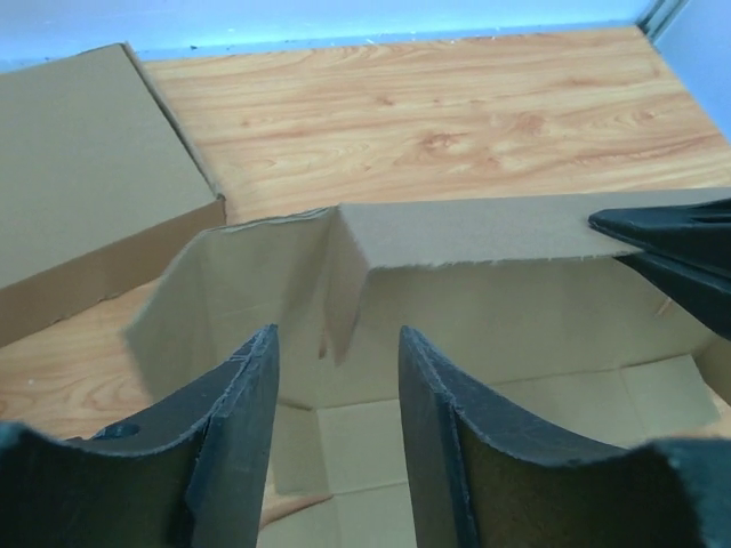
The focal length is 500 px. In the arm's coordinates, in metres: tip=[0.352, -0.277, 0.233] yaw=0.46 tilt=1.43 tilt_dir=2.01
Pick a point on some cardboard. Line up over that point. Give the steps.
Cardboard: pixel (32, 193)
Going straight down, the gripper lands at: (293, 465)
Error right in the picture ≈ -0.192 m
Error up in the picture ≈ 0.159 m
Picture right, in the arm's axes = (cos(yaw), sin(yaw)) = (cos(0.46), sin(0.46)) = (0.896, 0.444)
Picture up, in the arm's axes = (-sin(yaw), cos(yaw)) = (-0.444, 0.896)
Move = error right × picture right + error up × picture up = -0.192 × (0.896, 0.444) + 0.159 × (-0.444, 0.896) = (-0.243, 0.057) m
Goal = tip + move = (0.352, -0.277) + (-0.243, 0.057) = (0.109, -0.220) m
Distance to move = √((-0.243)² + 0.057²) = 0.250 m
Lined up to begin with (within 0.02 m)? 0.250 ≥ 0.02, so no
